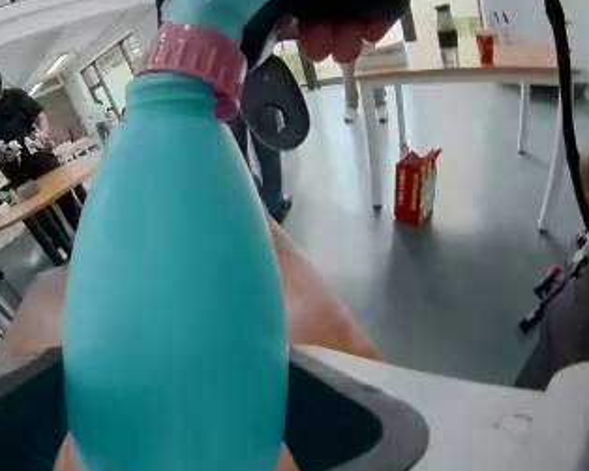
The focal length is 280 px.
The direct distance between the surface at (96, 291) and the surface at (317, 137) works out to 285 centimetres.
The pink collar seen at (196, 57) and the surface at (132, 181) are 3 centimetres apart.
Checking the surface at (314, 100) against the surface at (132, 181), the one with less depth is the surface at (132, 181).
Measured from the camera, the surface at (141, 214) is 5 centimetres away.
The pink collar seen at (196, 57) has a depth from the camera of 5 centimetres.
